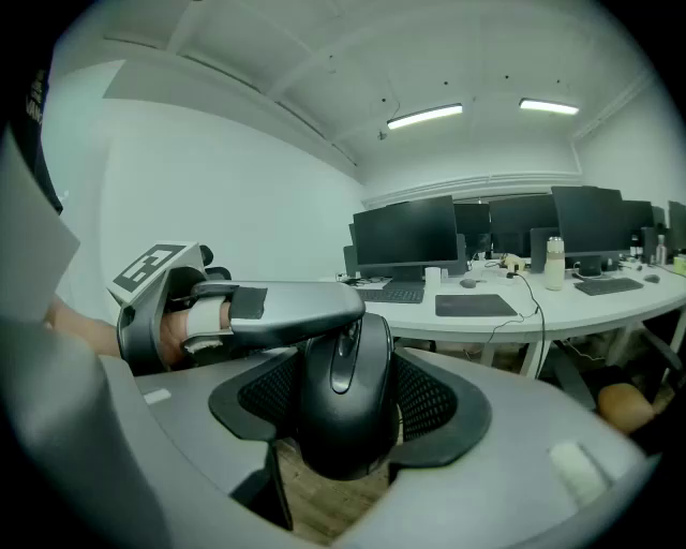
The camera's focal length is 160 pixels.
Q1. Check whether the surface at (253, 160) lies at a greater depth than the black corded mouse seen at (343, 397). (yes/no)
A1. Yes

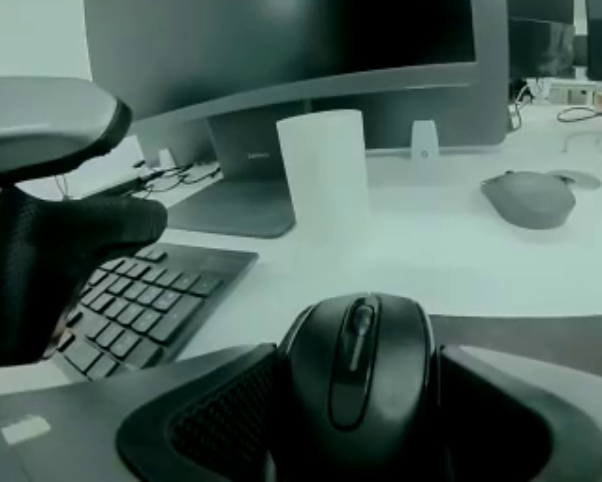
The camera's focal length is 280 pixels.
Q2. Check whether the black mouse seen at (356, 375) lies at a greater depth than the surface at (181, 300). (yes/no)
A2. No

